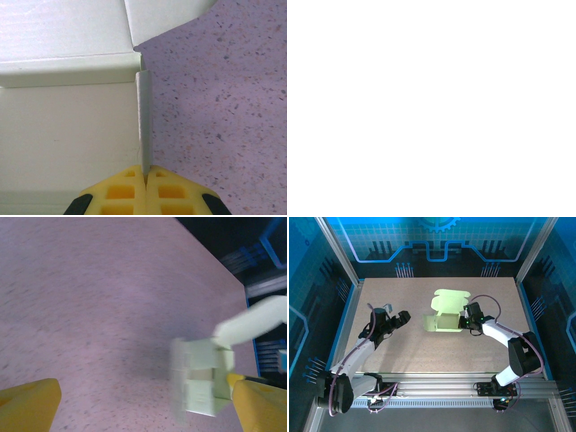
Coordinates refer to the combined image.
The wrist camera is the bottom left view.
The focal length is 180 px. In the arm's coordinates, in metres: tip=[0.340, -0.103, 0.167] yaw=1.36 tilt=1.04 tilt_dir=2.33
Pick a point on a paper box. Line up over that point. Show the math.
Paper box: pixel (201, 382)
Where the gripper would land: (52, 383)
Gap right in the picture ≈ 0.163 m
Gap up in the picture ≈ 0.001 m
Picture right, in the arm's axes = (cos(yaw), sin(yaw)) = (cos(1.36), sin(1.36)) = (0.209, 0.978)
Picture up, in the arm's axes = (-sin(yaw), cos(yaw)) = (-0.978, 0.209)
Move = gap right × picture right + gap up × picture up = 0.163 × (0.209, 0.978) + 0.001 × (-0.978, 0.209) = (0.033, 0.160) m
Target = tip + move = (0.340, -0.103) + (0.033, 0.160) = (0.373, 0.057) m
Distance to move = √(0.033² + 0.160²) = 0.163 m
Lined up already (within 0.02 m)? 0.163 ≥ 0.02, so no
